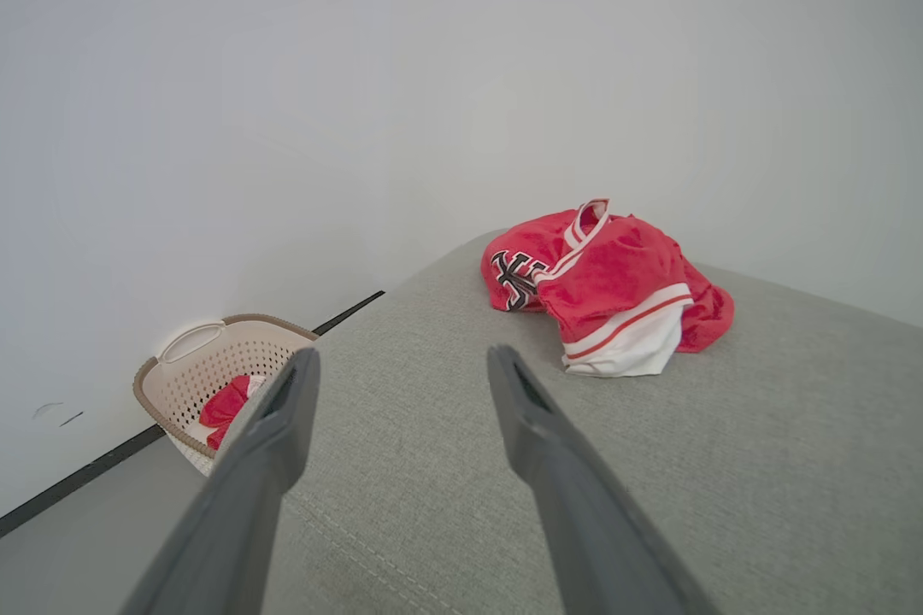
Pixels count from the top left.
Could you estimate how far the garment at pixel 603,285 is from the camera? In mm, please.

305 mm.

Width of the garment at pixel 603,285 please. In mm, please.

I'd put it at 166 mm.

